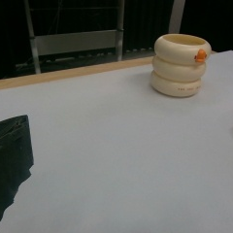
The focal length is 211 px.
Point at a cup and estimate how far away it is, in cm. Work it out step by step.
Position in the image: (180, 66)
Opposite edges: (153, 62), (205, 69)
Apparent size = sqrt((205 - 153)**2 + (69 - 62)**2) = 52 px
Actual size ~ 9.5 cm
Depth = focal length * actual size / apparent size = 211 * 9.5 / 52 = 38.5 cm
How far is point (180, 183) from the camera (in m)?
0.24
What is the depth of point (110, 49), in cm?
228.5
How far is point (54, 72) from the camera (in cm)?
53.0
